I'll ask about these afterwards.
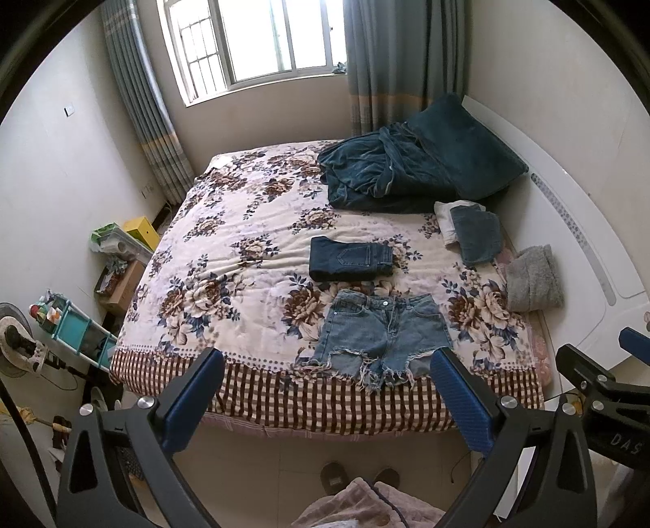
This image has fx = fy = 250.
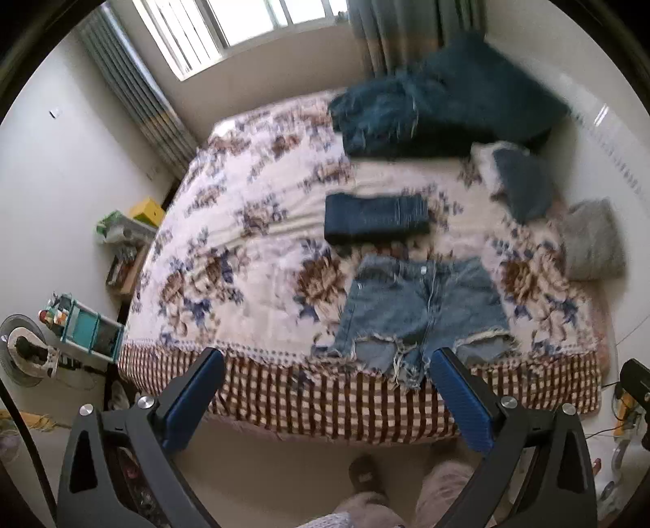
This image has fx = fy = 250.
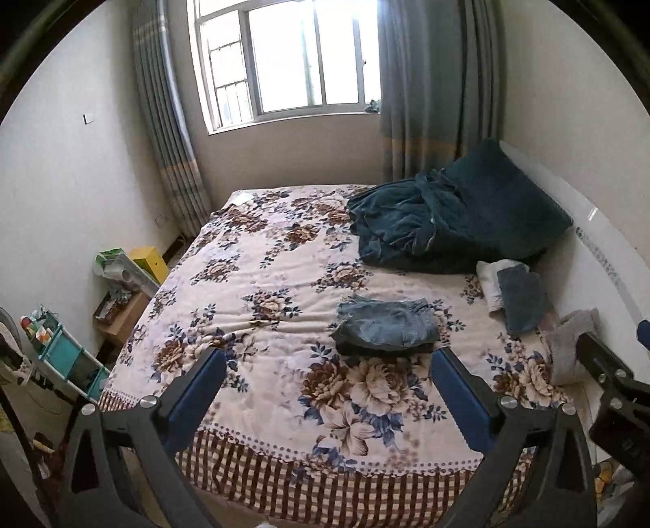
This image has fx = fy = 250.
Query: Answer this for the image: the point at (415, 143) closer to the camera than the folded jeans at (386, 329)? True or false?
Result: False.
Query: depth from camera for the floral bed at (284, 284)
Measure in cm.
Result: Its depth is about 75.7cm.
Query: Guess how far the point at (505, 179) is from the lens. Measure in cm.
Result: It's 68.9cm away.
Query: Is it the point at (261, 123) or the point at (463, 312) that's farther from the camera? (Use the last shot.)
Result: That would be the point at (261, 123).
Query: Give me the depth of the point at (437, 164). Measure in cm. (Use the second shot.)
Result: Approximately 59.1cm.
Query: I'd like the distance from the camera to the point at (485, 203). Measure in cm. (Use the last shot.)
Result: It's about 73.9cm away.
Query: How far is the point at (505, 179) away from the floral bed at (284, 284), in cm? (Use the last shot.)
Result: Best guess: 87.5cm.
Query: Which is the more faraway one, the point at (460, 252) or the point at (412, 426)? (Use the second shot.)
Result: The point at (460, 252) is further.
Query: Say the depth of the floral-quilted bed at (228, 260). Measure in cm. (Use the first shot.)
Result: 78.7cm or so.
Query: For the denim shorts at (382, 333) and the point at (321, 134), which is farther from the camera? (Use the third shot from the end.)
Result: The point at (321, 134), I'd say.
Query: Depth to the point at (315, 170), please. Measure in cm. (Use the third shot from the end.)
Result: That's 106.3cm.
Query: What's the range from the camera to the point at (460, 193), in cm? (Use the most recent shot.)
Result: About 83.2cm from the camera.
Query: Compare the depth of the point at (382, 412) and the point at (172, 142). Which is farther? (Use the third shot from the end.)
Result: The point at (172, 142) is further away.
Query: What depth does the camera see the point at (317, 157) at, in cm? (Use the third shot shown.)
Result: That's 130.9cm.
